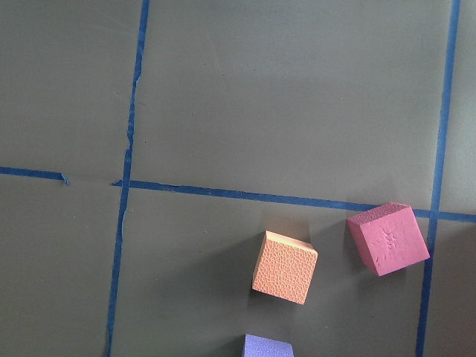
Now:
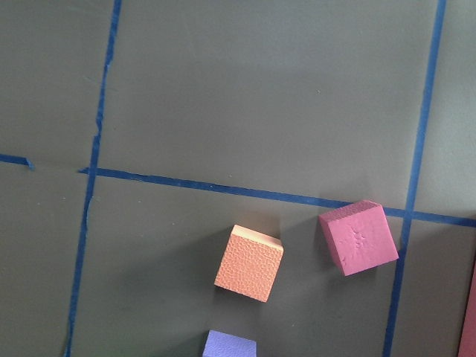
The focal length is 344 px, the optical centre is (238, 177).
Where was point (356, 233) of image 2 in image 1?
[388, 234]
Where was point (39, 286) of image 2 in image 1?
[77, 298]
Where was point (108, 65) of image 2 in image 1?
[136, 81]
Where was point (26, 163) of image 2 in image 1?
[61, 179]
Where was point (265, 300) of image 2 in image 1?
[302, 302]
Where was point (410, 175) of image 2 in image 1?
[433, 176]
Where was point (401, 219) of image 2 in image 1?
[428, 219]
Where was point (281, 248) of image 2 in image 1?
[315, 252]
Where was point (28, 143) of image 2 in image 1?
[62, 159]
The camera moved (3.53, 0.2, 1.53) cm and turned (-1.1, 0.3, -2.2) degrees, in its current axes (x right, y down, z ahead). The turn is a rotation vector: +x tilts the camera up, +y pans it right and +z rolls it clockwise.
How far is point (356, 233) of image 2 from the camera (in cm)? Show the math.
Same point in image 1: (388, 234)
Lens distortion: small
With the camera's turn undone = (388, 234) rotated by (1.1, -0.3, 2.2) degrees = (383, 233)
Shift in x = 383 - 356 = 27 px
Pixels from centre = 383 - 238 = 145 px
Depth = (focal length · move right - pixels from centre · move ahead) / shift = (344 · 3.53 - 145 · 1.53) / 27 = (1214.32 - 221.85) / 27 = 992.47 / 27 = 36.8 cm
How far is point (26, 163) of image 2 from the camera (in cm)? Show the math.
Same point in image 1: (61, 179)
Lens distortion: small
With the camera's turn undone = (61, 179) rotated by (1.1, -0.3, 2.2) degrees = (59, 166)
Shift in x = 59 - 26 = 33 px
Pixels from centre = 59 - 238 = -179 px
Depth = (focal length · move right - pixels from centre · move ahead) / shift = (344 · 3.53 - (-179) · 1.53) / 33 = (1214.32 - (-273.87)) / 33 = 1488.19 / 33 = 45.1 cm
